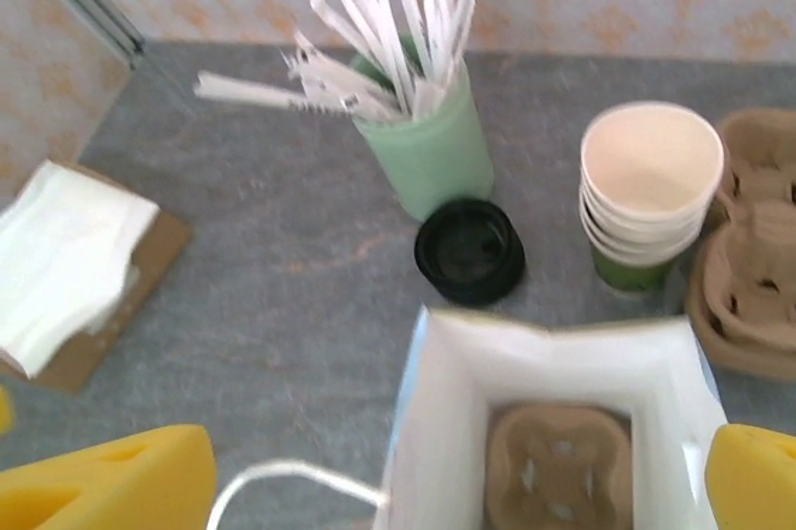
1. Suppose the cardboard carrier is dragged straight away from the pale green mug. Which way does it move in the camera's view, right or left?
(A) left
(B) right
B
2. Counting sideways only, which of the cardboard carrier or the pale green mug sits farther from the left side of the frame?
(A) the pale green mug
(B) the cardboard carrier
B
